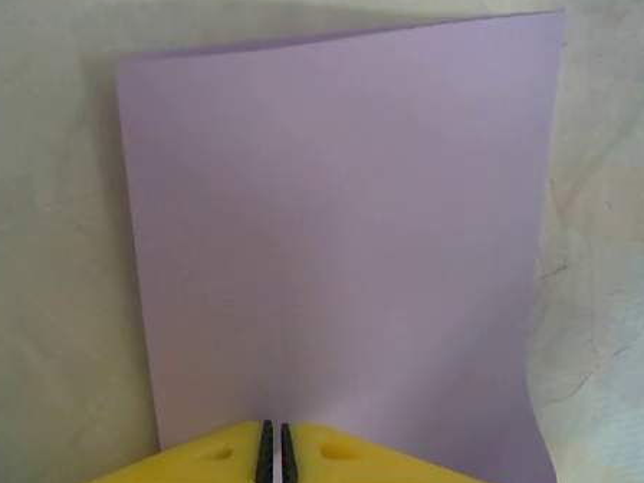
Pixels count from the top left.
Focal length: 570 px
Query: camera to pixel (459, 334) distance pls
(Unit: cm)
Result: about 12.6 cm
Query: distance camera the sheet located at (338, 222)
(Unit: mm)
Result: about 90 mm
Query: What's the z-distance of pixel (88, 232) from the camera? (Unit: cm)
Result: about 6.5 cm
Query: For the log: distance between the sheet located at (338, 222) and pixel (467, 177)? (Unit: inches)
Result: about 1.3 in
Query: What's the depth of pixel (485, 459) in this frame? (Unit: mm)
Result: about 154 mm
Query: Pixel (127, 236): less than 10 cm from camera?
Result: yes
